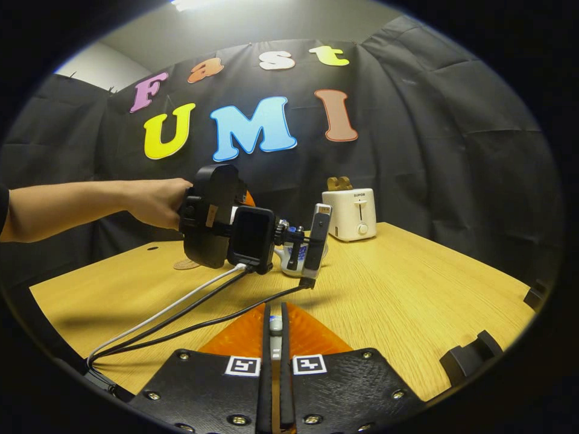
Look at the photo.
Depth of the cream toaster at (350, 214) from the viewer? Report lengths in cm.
The cream toaster at (350, 214) sits about 51.9 centimetres away.

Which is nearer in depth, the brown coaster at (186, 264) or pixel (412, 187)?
The brown coaster at (186, 264), by the look of it.

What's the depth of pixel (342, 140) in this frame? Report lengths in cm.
Approximately 73.0 centimetres.

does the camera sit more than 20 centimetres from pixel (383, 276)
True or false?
True

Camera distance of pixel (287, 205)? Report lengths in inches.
Depth: 29.6 inches.

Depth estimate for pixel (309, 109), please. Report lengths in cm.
It's 71.1 centimetres away.

